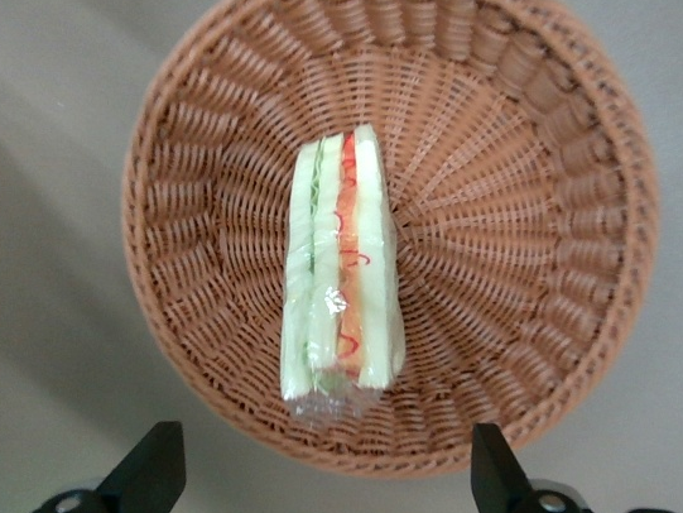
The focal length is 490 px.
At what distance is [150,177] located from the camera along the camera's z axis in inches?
11.40

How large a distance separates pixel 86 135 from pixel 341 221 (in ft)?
0.688

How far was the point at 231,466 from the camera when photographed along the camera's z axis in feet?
1.252

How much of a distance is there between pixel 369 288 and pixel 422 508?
8.87 inches

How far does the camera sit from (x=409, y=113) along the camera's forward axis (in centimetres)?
28.9

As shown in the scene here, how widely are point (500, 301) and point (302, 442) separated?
153 millimetres

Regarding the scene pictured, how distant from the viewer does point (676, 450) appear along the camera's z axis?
31.5cm

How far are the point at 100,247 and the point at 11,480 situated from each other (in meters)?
0.233

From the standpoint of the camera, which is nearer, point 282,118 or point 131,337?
point 282,118

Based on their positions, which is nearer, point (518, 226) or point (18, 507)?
point (518, 226)

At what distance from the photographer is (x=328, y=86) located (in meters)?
0.294

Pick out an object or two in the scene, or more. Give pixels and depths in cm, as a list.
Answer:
- round reddish-brown wicker basket (556, 204): 28.5 cm

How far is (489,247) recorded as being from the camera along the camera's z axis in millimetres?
291

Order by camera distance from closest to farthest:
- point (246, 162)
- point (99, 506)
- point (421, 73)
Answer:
point (99, 506)
point (421, 73)
point (246, 162)

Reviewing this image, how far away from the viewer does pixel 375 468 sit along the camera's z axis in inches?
11.72

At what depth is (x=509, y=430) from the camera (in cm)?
27.3

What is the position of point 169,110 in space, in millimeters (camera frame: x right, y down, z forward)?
(-95, -81, 279)

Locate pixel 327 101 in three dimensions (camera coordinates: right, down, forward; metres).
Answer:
(-0.008, -0.092, 0.295)
